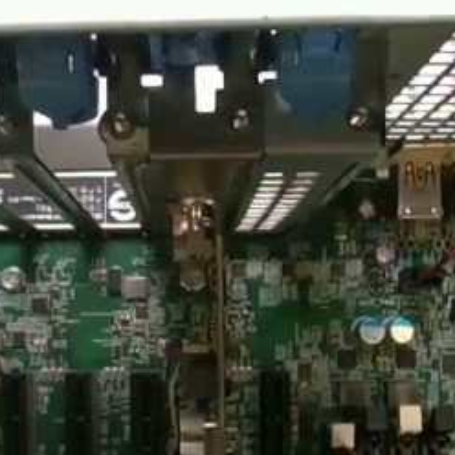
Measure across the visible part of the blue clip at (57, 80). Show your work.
Real span ~ 1.2 cm
Edges: (19, 83), (95, 79)
Span in the image = sqrt((95 - 19)**2 + (83 - 79)**2) = 76 px
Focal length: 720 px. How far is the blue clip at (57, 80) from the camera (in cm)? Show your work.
Depth = focal length * real span / span in the image = 720 * 1.2 / 76 = 11.4 cm
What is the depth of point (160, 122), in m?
0.124
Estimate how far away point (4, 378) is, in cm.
22.9
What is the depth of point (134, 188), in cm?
15.3
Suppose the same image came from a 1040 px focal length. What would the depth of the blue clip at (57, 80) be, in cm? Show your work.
Depth = focal length * real span / span in the image = 1040 * 1.2 / 76 = 16.4 cm
